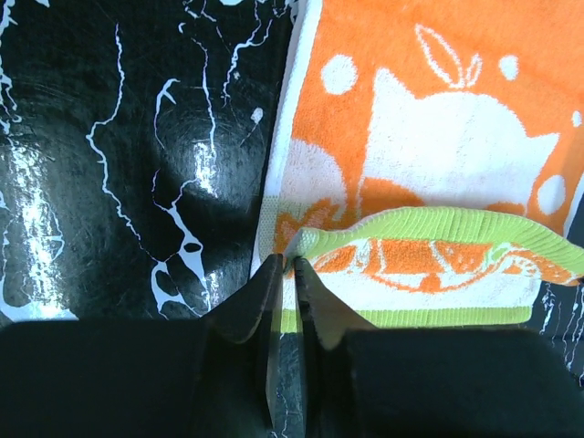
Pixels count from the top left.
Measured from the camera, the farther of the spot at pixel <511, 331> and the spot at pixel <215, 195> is the spot at pixel <215, 195>.
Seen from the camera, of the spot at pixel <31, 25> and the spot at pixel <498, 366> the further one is the spot at pixel <31, 25>.
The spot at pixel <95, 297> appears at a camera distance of 15 centimeters.
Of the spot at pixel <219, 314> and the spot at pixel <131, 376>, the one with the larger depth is the spot at pixel <219, 314>.
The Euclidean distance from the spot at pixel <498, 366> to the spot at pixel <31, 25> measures 16 centimeters.
